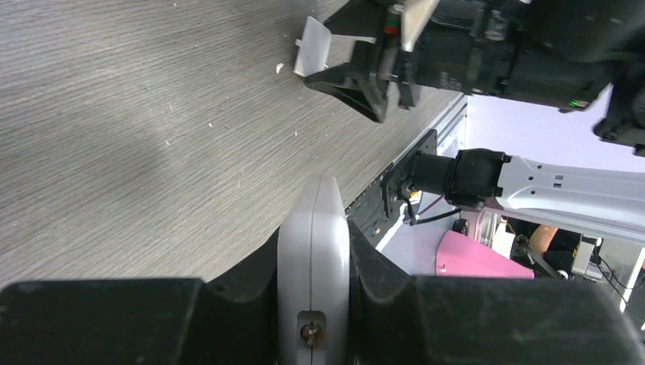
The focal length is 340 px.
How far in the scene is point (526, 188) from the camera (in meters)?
0.428

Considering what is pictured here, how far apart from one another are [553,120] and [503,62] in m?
0.586

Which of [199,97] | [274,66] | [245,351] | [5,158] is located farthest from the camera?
[274,66]

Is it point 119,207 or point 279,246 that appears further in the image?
point 119,207

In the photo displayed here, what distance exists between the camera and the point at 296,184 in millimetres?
336

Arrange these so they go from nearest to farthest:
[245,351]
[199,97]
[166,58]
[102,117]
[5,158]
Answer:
[245,351] < [5,158] < [102,117] < [166,58] < [199,97]

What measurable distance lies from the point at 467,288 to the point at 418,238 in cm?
66.9

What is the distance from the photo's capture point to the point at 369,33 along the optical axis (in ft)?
0.936

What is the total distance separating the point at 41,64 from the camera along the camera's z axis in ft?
0.528

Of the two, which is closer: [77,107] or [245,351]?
[245,351]

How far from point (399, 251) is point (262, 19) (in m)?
0.461

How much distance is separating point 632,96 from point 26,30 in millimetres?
312

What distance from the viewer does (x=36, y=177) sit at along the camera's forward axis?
6.62 inches

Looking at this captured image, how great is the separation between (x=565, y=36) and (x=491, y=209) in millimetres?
365

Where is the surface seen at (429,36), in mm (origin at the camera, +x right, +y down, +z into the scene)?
(67, -92, 211)

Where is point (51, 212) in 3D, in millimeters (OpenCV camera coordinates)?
(-143, 16, 176)

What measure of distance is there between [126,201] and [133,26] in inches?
4.05

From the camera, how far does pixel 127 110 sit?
0.196 metres

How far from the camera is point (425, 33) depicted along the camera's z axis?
8.33 inches

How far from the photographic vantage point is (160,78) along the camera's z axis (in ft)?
0.681

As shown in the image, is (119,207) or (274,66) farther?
(274,66)

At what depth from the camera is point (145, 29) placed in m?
0.194

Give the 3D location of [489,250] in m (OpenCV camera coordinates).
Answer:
(0.385, 0.156, 0.771)
